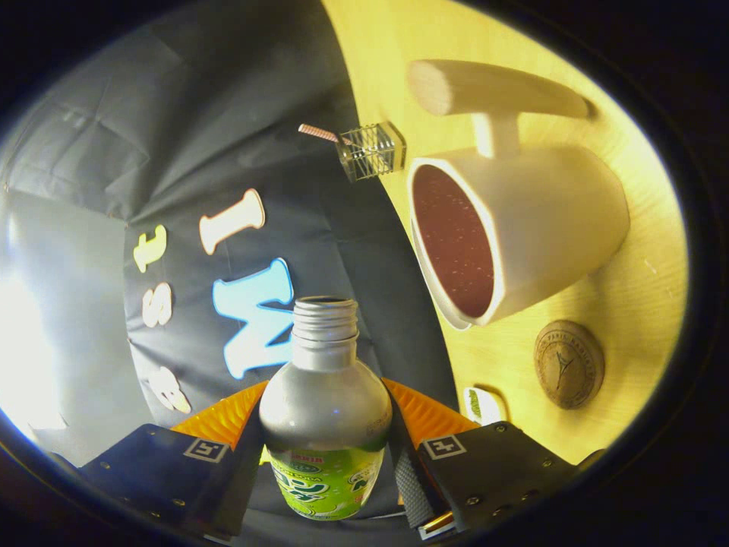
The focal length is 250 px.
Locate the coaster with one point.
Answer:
(567,363)

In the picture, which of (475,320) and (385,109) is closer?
(475,320)

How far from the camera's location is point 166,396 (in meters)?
0.67

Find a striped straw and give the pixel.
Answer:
(320, 134)

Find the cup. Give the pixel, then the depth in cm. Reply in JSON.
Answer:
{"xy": [517, 229], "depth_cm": 6.3}

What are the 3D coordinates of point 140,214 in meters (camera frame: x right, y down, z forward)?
(-1.244, -0.413, 0.945)

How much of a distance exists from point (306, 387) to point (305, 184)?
815 mm

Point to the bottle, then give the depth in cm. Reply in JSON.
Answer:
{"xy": [324, 426], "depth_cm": 8.1}

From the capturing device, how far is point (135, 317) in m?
0.80

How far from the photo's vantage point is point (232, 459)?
0.174 ft

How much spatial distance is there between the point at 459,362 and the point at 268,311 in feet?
1.76

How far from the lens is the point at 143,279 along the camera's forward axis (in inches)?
33.10

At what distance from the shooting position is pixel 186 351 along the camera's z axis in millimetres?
699

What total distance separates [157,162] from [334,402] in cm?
121.6

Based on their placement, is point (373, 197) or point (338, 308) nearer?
point (338, 308)

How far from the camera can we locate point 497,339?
276 mm

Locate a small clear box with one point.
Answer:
(373, 150)

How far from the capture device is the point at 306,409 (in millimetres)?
85

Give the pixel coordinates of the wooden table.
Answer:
(639, 305)

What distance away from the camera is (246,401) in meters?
0.10

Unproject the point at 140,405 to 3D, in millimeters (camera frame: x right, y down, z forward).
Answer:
(-1119, 785, 692)

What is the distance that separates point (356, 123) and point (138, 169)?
3.195 feet

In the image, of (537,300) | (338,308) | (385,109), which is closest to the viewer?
(537,300)
